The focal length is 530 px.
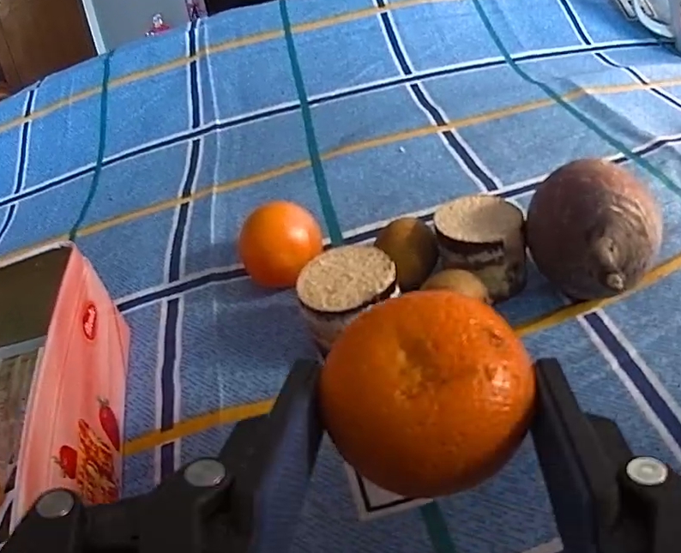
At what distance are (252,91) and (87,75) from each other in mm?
156

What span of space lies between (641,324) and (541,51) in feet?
0.910

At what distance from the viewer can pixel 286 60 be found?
36.9 centimetres

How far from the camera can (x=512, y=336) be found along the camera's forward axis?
0.349ft

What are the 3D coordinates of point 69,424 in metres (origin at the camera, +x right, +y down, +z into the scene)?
(-0.085, 0.046, 0.142)

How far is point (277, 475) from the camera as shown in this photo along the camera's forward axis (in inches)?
3.31

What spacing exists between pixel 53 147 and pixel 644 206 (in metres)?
0.398

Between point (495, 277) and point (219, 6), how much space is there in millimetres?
2094

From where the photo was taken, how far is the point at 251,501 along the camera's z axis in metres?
0.076

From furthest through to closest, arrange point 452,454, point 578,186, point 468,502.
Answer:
point 578,186 > point 468,502 > point 452,454

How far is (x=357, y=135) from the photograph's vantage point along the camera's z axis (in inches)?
12.04

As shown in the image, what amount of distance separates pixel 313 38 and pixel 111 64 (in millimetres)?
172

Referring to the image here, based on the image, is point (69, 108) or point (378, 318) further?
point (69, 108)

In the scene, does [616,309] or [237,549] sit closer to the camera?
[237,549]

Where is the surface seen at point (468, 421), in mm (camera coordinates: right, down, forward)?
(23, 28, 94)

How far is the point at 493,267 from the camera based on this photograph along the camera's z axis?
17.6 centimetres

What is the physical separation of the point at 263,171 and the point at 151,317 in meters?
0.116

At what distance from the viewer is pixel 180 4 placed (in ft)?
8.159

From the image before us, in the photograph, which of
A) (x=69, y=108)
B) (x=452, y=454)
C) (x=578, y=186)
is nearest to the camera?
(x=452, y=454)

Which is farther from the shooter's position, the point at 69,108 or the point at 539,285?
the point at 69,108

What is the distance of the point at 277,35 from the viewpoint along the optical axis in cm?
37.8

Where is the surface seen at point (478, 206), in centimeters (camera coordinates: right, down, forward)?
(5.1, -2.6, 18.9)

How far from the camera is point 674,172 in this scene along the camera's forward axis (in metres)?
0.215
